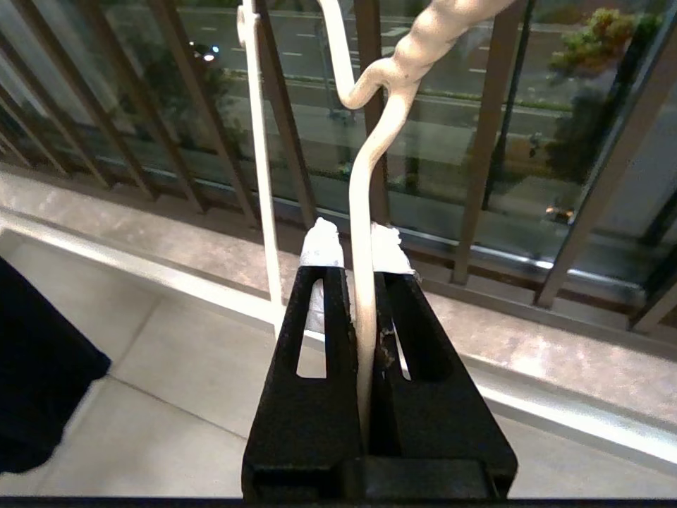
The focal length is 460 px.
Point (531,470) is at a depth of 892 millimetres.
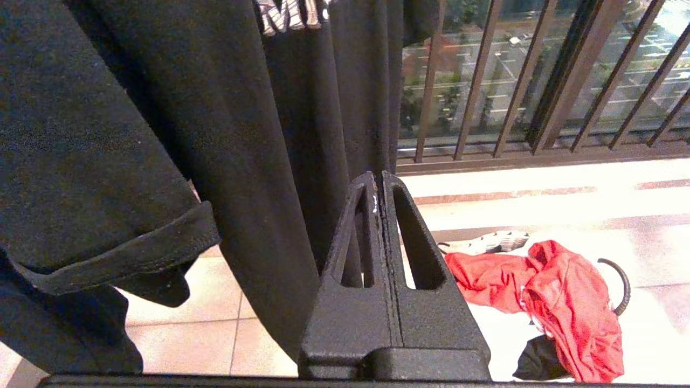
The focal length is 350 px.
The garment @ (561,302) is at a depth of 713 millimetres.
